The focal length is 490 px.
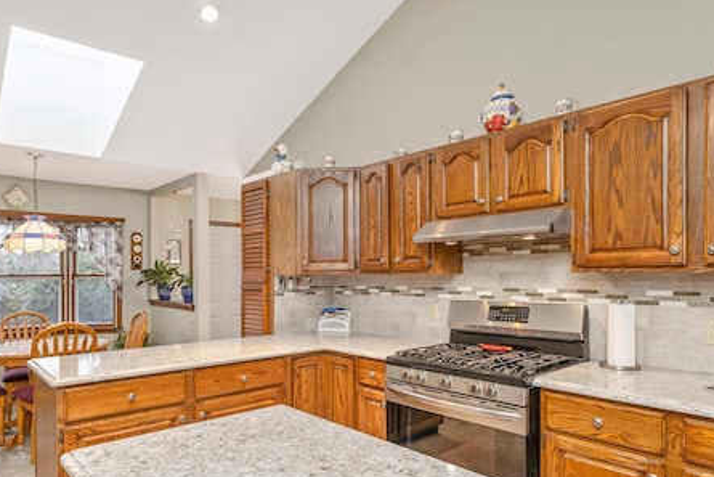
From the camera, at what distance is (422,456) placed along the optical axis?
1165mm

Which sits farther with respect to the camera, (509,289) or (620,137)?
(509,289)

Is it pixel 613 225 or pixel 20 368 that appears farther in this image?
pixel 20 368

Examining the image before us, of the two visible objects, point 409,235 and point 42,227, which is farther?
point 42,227

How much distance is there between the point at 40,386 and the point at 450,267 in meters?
2.40

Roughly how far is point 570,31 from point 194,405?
111 inches

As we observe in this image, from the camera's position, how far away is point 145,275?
225 inches

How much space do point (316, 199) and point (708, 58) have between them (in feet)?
7.18

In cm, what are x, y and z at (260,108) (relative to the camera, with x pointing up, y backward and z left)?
(111, -426, 84)

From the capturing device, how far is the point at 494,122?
110 inches

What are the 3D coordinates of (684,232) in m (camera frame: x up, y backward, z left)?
(0.02, -2.15, -1.32)

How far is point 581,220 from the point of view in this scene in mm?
2444

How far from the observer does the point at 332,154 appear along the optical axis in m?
4.11

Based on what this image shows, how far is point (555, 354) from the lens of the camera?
2704mm

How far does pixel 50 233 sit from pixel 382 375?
3211 mm

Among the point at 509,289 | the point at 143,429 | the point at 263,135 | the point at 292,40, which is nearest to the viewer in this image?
the point at 143,429

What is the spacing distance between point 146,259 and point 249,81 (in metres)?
3.07

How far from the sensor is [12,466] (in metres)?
3.18

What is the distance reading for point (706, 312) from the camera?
2357 mm

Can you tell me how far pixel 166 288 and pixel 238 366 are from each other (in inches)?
132

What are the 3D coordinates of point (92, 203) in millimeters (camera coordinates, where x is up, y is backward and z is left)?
(411, -5489, 3079)

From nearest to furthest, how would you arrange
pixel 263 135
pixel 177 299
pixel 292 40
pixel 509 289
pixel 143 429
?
pixel 143 429, pixel 509 289, pixel 292 40, pixel 263 135, pixel 177 299

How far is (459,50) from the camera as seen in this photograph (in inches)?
131
